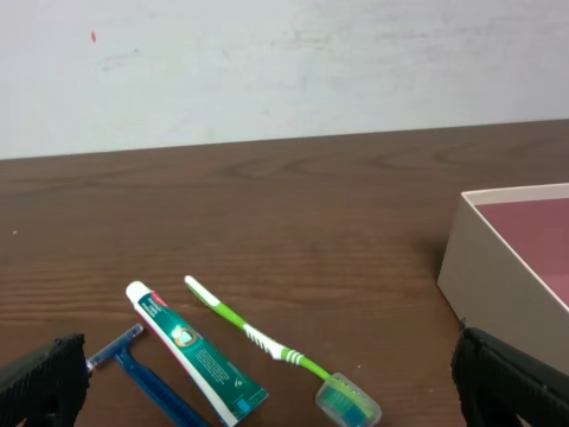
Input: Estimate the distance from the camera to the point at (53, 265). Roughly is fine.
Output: Its depth is about 37 cm.
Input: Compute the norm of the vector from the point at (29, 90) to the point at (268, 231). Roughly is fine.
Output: They're about 42 cm apart.
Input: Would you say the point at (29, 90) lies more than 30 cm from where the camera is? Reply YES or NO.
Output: YES
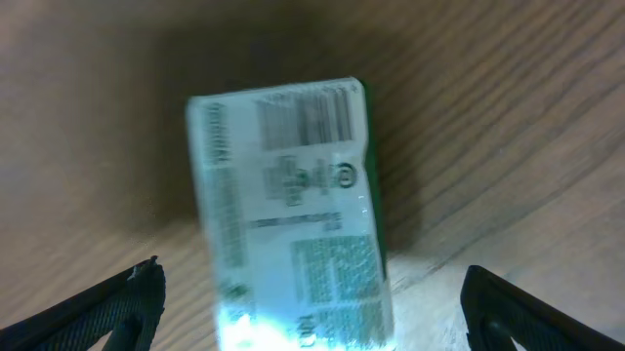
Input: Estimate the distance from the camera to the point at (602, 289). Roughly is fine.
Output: Its depth is about 12 cm.
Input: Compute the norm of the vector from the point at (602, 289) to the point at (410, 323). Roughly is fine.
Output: They're about 7 cm apart.
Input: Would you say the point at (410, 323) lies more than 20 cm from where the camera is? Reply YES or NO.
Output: NO
